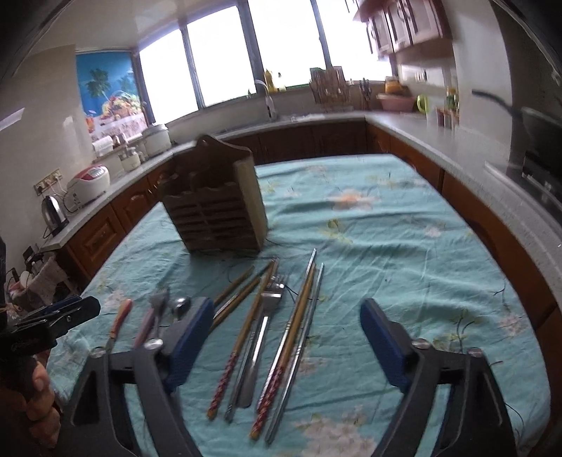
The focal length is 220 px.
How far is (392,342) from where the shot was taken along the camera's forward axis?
7.0 centimetres

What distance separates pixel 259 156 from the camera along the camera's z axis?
1397 mm

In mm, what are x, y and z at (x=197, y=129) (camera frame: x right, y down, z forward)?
(-878, -1108, 1820)

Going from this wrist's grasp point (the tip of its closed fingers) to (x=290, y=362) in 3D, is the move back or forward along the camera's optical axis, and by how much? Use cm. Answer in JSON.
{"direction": "forward", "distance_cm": 5.4}

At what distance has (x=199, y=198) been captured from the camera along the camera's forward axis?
285 millimetres

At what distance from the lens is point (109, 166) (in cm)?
124.4

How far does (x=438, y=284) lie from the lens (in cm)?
20.7

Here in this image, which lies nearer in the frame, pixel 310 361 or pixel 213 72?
pixel 310 361

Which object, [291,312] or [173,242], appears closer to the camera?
[291,312]

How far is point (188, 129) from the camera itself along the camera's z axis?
181.9 centimetres

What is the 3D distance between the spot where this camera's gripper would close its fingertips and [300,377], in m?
0.097

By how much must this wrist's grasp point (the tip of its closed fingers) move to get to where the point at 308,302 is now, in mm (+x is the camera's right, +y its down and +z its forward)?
(25, 33, 109)

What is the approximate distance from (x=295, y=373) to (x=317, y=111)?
1921mm

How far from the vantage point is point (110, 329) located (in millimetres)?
237

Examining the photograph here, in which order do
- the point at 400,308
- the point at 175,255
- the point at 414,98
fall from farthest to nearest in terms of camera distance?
the point at 414,98 > the point at 175,255 > the point at 400,308

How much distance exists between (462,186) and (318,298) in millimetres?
423

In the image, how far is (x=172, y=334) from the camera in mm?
74

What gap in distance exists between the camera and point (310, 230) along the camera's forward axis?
34.5cm

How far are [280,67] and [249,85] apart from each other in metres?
0.348

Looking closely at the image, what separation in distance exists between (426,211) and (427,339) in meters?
0.246

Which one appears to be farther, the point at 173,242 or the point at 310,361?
the point at 173,242

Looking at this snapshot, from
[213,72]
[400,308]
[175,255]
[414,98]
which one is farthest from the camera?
[213,72]

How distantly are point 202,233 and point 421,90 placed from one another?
1.807 m

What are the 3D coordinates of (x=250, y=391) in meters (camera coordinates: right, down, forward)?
(-0.032, 0.139, 0.163)

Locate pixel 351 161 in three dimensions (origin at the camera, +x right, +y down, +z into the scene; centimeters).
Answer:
(18.9, -22.9, 57.4)

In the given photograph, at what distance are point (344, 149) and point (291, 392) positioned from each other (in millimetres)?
1409

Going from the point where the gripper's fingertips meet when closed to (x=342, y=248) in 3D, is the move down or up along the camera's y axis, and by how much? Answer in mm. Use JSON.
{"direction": "up", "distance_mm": 27}
